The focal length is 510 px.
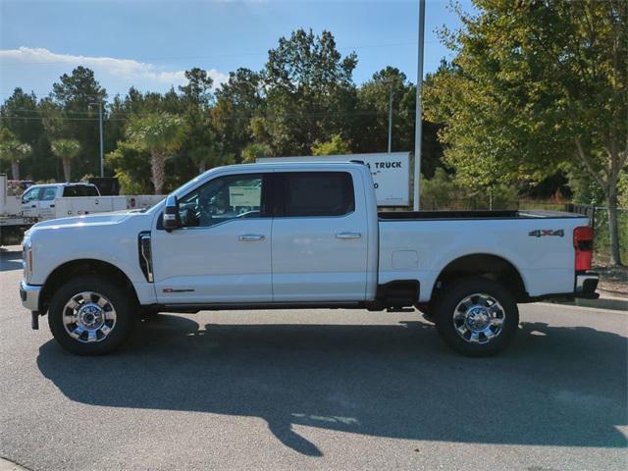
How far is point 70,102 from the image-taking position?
2908 inches

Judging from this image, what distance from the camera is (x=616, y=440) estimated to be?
3773mm

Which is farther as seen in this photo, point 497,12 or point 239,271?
point 497,12

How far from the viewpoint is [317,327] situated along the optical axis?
688 cm

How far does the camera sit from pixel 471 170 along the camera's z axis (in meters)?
12.4

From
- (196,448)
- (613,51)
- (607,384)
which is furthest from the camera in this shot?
(613,51)

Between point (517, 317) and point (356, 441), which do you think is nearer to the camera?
point (356, 441)

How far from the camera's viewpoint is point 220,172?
552 centimetres

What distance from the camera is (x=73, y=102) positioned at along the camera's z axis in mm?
73438

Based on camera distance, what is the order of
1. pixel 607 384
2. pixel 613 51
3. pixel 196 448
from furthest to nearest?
pixel 613 51 → pixel 607 384 → pixel 196 448

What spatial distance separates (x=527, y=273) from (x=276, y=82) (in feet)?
158

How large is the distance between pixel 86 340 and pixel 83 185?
644 inches

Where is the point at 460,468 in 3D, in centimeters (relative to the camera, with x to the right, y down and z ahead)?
(97, 154, 336)

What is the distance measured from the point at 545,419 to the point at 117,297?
426cm

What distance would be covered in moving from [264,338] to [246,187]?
1957mm

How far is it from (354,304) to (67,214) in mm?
14954

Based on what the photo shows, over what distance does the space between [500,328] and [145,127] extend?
26487 millimetres

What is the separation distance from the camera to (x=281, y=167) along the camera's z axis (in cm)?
560

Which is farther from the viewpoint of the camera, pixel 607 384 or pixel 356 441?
pixel 607 384

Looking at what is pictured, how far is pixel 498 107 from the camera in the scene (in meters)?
10.7

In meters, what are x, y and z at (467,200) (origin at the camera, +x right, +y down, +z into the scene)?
(7.93, -1.80, 26.19)

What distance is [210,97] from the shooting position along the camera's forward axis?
259 ft

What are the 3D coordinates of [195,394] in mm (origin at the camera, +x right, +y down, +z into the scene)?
(-1058, 1427, 4539)
